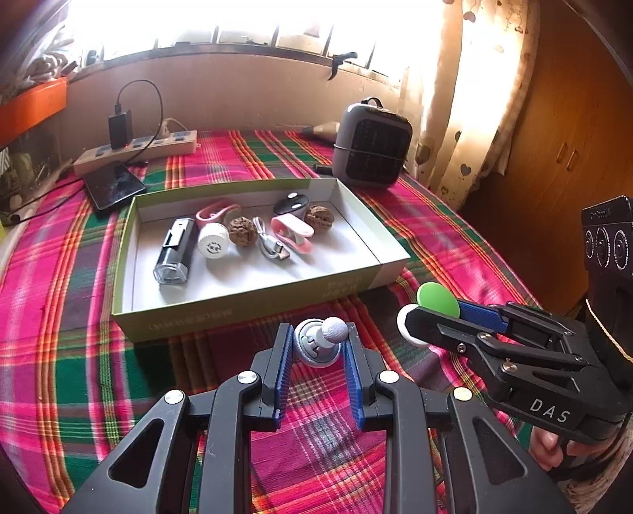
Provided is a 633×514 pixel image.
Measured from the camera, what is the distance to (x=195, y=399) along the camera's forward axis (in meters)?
0.068

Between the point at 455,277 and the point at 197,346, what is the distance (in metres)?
0.286

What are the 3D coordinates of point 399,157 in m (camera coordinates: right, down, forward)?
(0.130, -0.173, 0.337)

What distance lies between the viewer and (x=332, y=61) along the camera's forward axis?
455 mm

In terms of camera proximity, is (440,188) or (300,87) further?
(440,188)

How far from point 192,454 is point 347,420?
109 mm

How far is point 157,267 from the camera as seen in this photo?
159mm

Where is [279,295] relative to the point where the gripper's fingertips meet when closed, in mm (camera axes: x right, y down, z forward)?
(-25, -17, 33)

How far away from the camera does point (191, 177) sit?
0.958 ft

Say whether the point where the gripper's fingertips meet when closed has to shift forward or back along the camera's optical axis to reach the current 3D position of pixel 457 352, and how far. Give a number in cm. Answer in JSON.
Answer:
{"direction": "back", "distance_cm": 2.5}

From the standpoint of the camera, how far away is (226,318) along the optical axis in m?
0.157

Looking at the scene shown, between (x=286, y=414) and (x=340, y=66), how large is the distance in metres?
0.712

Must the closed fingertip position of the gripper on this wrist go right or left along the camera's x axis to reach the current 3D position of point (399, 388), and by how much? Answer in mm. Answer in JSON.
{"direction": "right", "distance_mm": 28}

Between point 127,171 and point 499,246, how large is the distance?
122.4 cm

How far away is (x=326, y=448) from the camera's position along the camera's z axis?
0.119 m

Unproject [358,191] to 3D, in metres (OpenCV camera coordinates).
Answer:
(0.065, -0.119, 0.360)

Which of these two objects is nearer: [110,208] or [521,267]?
[110,208]

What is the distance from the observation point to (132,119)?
348mm

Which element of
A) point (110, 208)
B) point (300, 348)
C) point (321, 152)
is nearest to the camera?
point (300, 348)

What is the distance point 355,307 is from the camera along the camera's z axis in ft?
0.667

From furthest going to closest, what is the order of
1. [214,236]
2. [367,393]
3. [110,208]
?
[110,208]
[214,236]
[367,393]

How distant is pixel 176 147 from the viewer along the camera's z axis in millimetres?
330

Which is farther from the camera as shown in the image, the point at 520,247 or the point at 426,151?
the point at 520,247

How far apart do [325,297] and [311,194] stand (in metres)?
0.153

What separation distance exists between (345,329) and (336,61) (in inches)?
25.87

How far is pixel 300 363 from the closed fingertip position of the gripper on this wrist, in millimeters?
43

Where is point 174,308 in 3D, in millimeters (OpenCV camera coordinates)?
(-85, 24, 127)
